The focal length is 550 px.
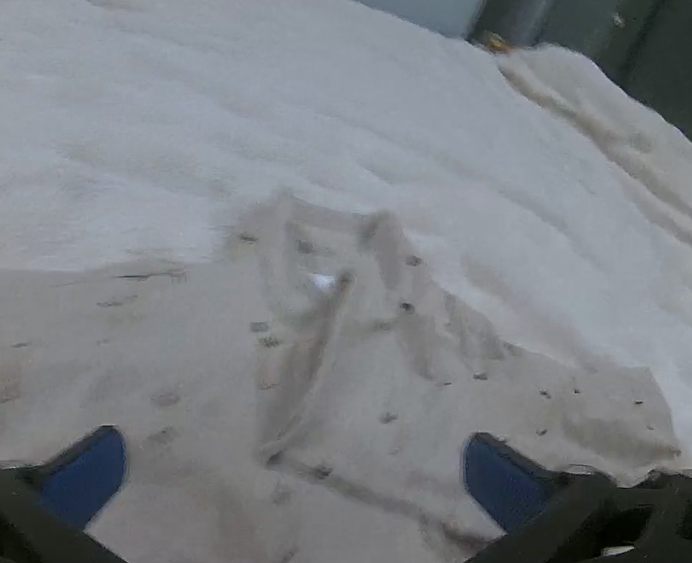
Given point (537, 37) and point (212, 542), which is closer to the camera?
point (212, 542)

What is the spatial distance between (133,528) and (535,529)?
173 mm

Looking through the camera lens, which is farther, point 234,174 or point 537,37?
point 537,37

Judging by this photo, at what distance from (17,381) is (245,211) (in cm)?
21.6

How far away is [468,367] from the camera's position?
0.352 m

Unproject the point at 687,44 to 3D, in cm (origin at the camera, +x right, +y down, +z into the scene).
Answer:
(101.3, -69.4, 125.7)

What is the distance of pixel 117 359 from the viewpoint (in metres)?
0.248

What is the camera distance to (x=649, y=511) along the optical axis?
0.078 metres

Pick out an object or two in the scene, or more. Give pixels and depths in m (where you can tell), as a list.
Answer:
- white bed cover [94, 95]
- cream shirt [313, 370]: 0.295 m

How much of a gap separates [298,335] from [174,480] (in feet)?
0.400

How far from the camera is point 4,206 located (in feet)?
0.971

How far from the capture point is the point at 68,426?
0.209 m

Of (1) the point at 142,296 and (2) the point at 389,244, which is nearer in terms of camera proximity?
(1) the point at 142,296

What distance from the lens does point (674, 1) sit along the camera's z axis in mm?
1282

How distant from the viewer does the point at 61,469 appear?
0.307ft

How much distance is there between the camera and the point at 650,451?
362 millimetres

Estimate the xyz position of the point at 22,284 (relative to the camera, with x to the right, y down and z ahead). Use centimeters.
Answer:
(-17.1, 0.1, 25.4)
